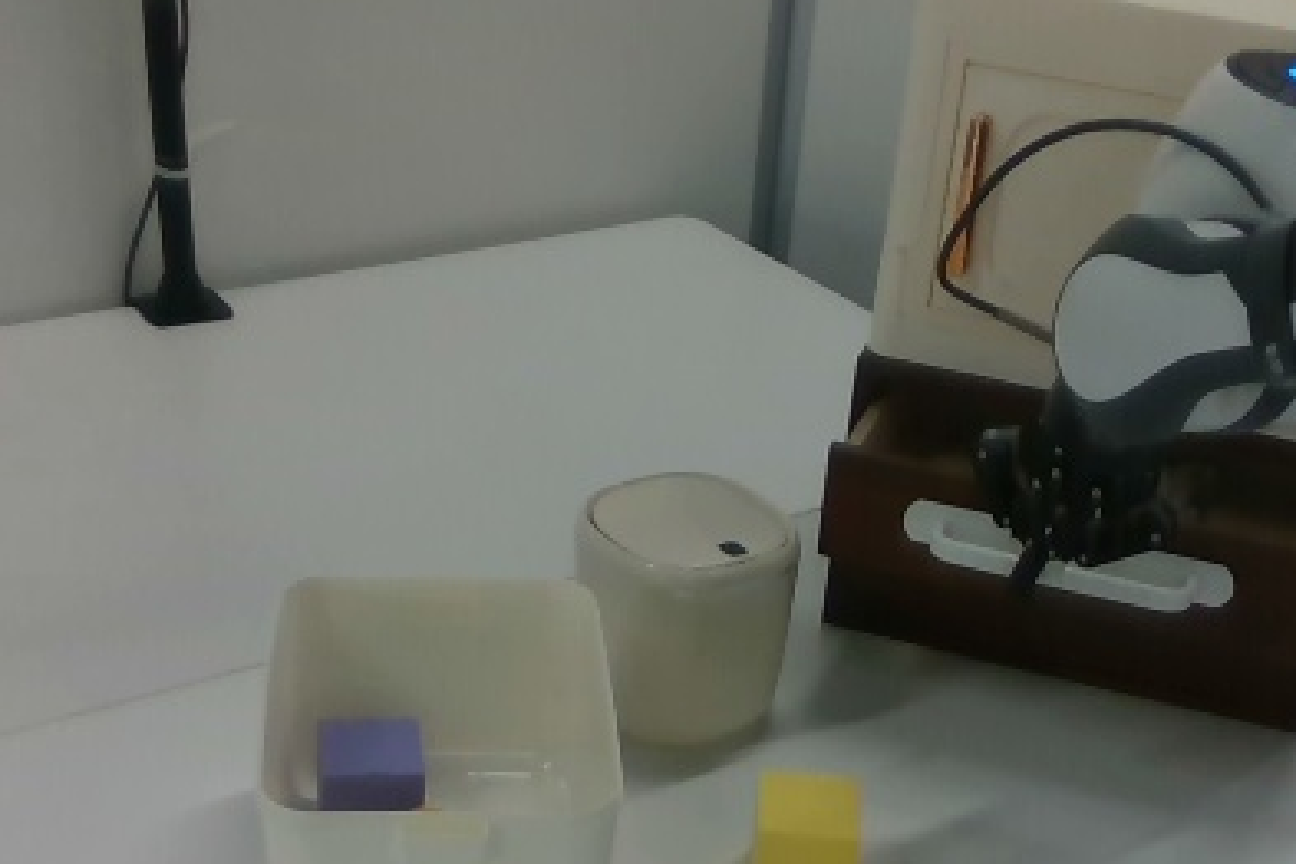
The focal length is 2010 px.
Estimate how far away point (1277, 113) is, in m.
0.93
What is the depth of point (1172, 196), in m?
0.98
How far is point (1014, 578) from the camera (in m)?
1.20
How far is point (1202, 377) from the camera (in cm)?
86.2
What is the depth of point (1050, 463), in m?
1.13
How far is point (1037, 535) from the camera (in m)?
1.17
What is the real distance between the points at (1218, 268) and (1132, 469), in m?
0.26
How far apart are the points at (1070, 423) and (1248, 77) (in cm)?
21.0
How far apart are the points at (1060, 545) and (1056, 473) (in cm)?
5.7
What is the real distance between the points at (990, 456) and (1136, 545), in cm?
9.7
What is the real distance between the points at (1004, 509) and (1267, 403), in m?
0.27
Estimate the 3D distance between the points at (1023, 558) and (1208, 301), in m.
0.35
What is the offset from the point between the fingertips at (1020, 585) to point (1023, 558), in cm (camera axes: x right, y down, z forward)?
-0.2, -1.4, -2.7
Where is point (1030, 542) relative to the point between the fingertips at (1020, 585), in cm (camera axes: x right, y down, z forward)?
0.0, -2.3, -4.1
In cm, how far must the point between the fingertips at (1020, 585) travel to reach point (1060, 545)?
5.3
